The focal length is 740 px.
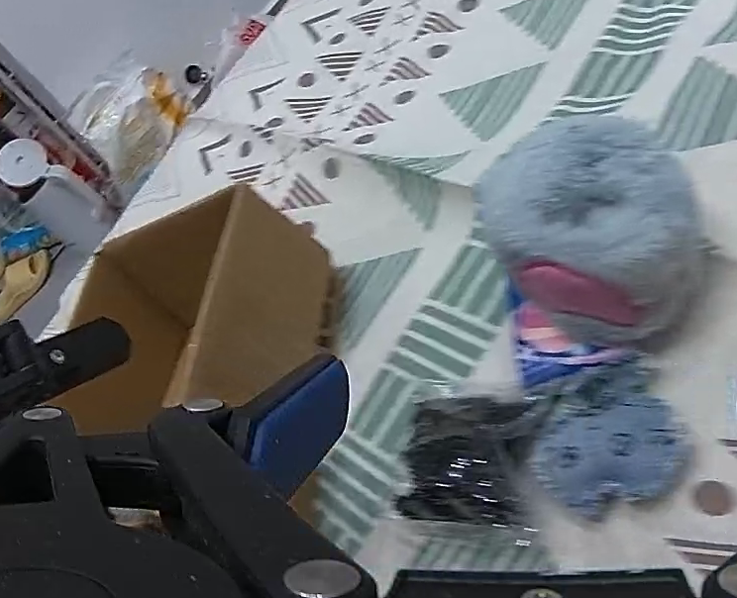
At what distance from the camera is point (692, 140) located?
0.341 metres

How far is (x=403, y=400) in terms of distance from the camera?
0.379m

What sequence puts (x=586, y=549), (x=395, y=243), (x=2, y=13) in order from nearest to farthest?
(x=586, y=549)
(x=395, y=243)
(x=2, y=13)

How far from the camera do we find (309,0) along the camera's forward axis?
0.679m

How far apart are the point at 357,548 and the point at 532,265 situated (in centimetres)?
16.7

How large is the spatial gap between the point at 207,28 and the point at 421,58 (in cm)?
118.8

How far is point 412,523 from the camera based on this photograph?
33.6 cm

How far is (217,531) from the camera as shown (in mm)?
71

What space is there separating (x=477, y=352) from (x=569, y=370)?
67 mm

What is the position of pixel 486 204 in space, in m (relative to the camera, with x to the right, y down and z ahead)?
(0.048, -0.039, 0.297)

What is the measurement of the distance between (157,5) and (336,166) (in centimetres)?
119.4

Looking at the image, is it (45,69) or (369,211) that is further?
(45,69)

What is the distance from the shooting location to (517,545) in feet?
0.986

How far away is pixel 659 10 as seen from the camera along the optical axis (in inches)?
16.31

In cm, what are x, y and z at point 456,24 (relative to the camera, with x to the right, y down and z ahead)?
(6.2, -20.7, 53.1)

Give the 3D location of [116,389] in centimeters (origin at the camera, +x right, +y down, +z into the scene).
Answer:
(-16.8, 6.3, 47.0)

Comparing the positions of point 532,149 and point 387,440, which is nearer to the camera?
point 532,149

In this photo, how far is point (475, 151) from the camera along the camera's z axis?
432 mm

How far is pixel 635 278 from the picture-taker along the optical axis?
26.3cm

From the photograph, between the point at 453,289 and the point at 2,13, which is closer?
the point at 453,289

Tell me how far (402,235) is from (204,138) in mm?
292

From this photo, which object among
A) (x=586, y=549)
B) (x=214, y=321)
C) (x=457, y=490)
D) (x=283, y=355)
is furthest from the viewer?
(x=283, y=355)

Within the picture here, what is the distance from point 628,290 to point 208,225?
25.9cm
